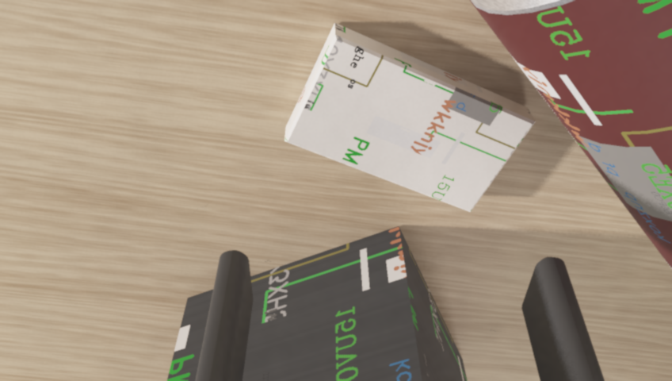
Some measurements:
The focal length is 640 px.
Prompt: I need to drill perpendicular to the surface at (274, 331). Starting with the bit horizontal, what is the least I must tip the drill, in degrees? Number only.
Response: 0

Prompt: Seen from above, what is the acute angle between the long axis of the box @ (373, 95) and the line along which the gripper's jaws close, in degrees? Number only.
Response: 23

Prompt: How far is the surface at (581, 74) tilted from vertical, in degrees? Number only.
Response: 44

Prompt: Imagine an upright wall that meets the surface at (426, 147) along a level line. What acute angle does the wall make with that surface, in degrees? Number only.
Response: 90

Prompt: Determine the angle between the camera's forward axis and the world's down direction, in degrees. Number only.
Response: 35

